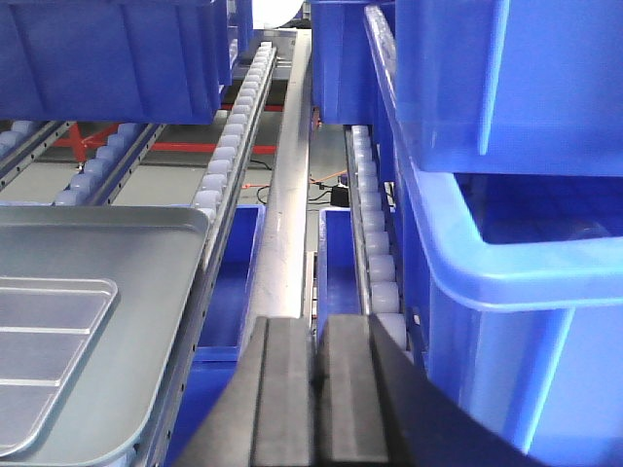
Depth of point (40, 114) from the viewer? (in mm)
around 653 mm
Tell me how much more distant point (110, 138) is than point (560, 207). (in mm)
around 110 mm
Please tell me the depth of point (70, 33) as seen from the camera. (in mm)
around 586 mm
is point (440, 377) further away than 480 mm from cam
no
